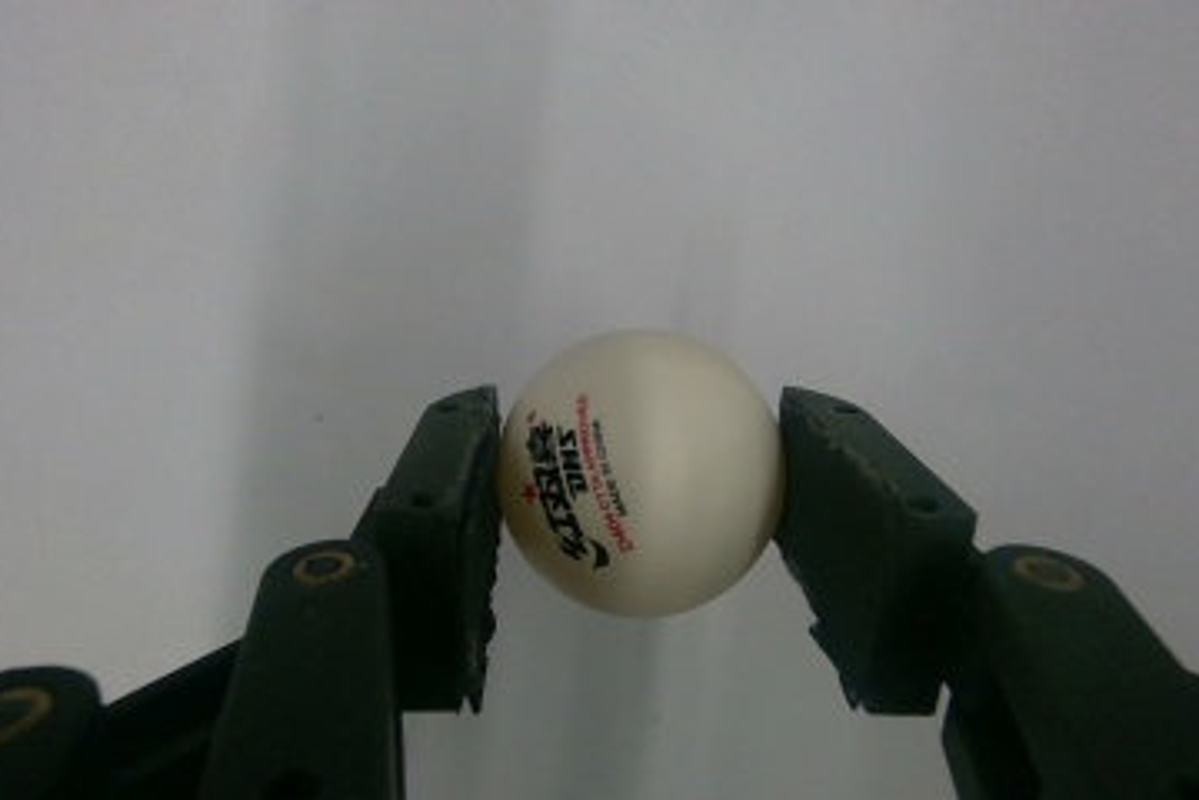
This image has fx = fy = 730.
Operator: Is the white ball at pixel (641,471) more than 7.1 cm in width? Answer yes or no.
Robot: no
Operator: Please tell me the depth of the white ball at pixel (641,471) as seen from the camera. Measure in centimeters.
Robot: 7.9 cm
